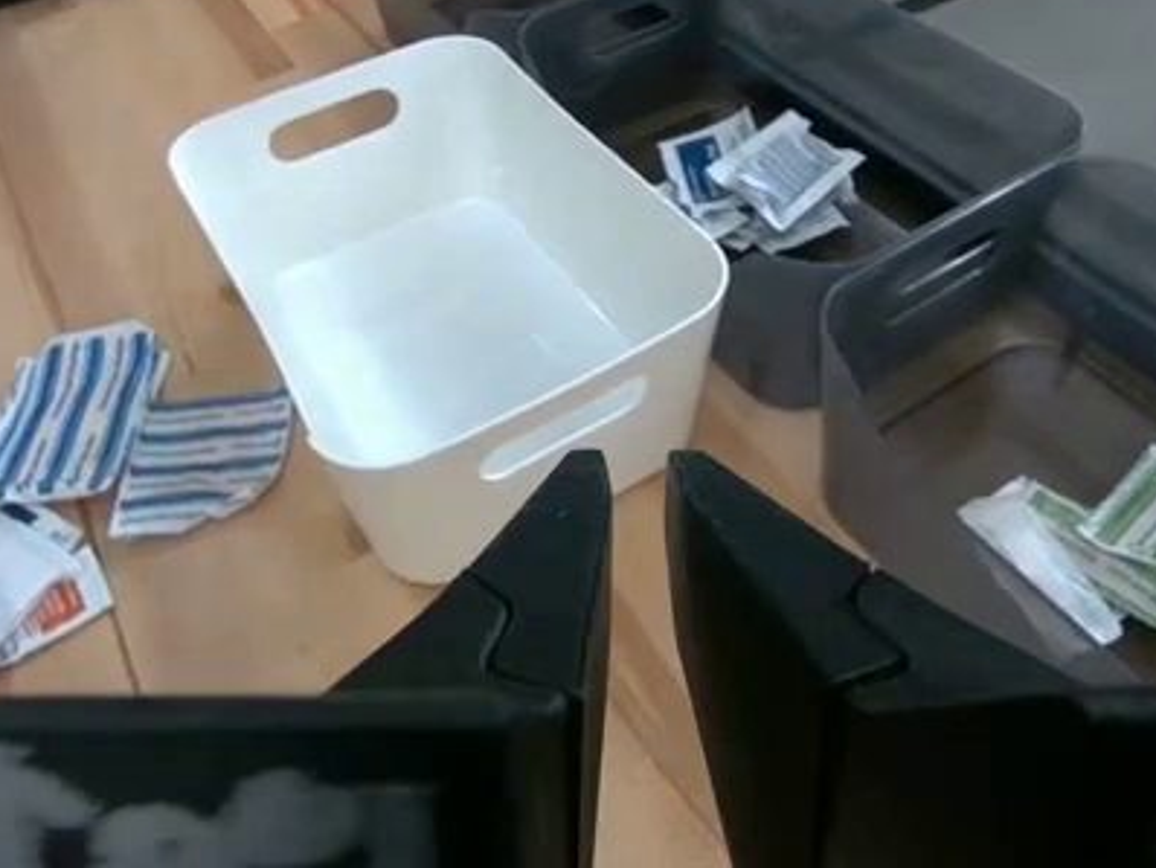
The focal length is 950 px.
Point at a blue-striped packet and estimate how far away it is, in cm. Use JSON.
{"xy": [213, 442], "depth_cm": 35.7}
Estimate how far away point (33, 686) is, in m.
0.30
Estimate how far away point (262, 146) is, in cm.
37.6
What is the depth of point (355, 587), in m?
0.31
